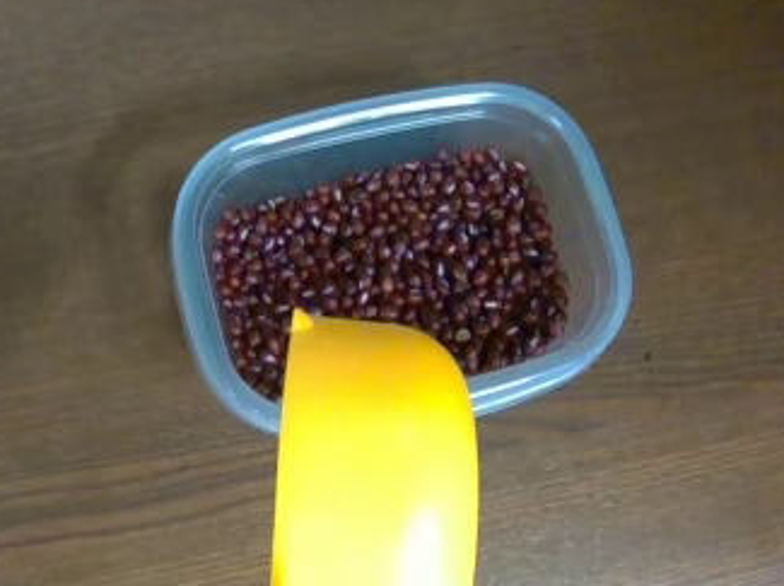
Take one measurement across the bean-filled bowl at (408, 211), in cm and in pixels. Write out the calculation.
Actual span ≈ 16.2 cm
Edges: (178, 301), (617, 221)
Span in the image = sqrt((617 - 178)^2 + (301 - 221)^2) = 446 px
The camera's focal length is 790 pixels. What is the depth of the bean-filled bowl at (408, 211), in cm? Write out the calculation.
Depth = focal length * actual span / span in the image = 790 * 16.2 / 446 = 28.7 cm
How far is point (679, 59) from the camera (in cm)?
38.6
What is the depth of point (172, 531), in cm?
33.1
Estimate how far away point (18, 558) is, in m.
0.33
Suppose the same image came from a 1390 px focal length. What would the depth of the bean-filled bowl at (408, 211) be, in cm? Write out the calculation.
Depth = focal length * actual span / span in the image = 1390 * 16.2 / 446 = 50.5 cm
